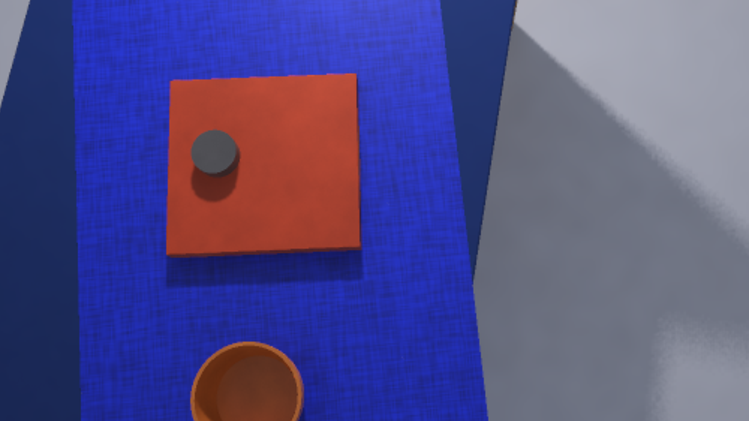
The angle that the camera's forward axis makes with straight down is 13°.
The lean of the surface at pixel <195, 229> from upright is 90°.
